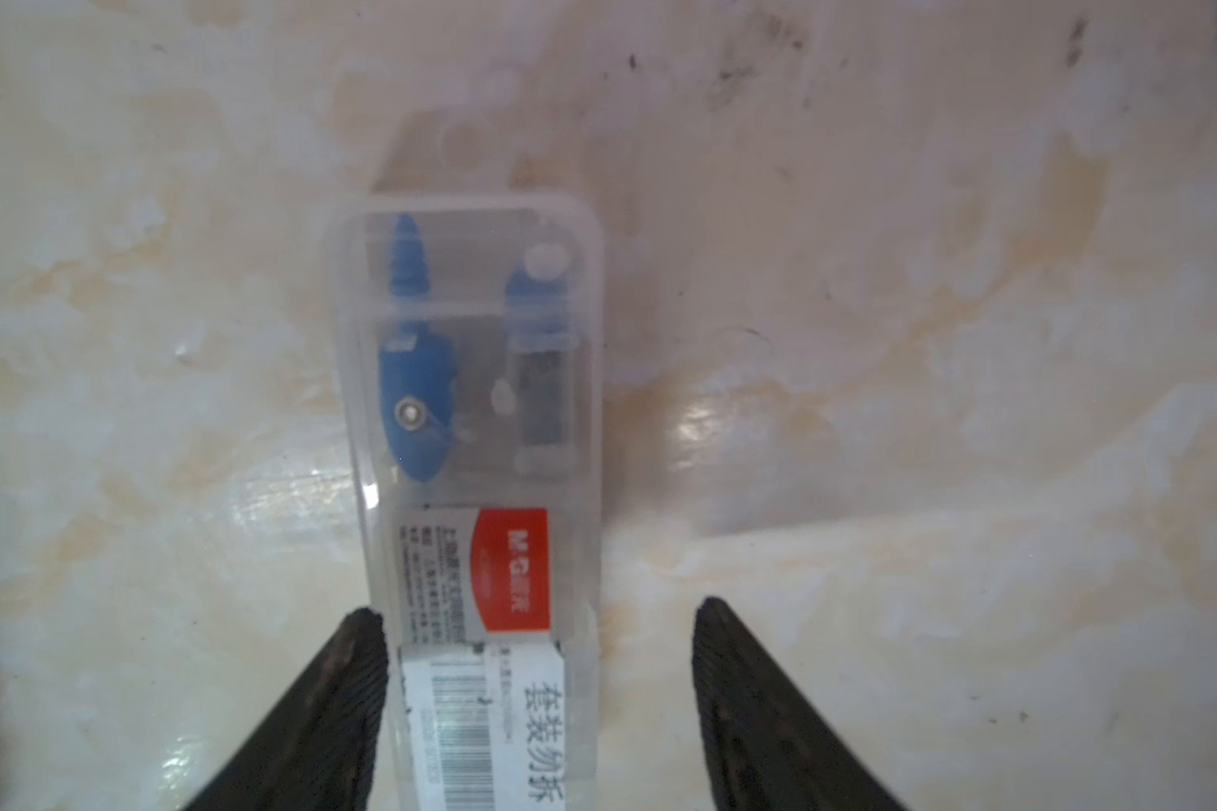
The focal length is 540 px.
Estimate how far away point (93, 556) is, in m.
0.11
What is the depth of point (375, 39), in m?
0.08
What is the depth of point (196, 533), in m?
0.11
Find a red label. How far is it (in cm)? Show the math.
Position in the image: (507, 567)
Opposite edges: (508, 509), (511, 631)
Span in the image = √((511 - 508)² + (631 - 509)²) = 122 px
Physical span ≈ 2.1 cm
Distance from the camera = focal length · physical span / span in the image = 540 · 2.1 / 122 = 9.3 cm
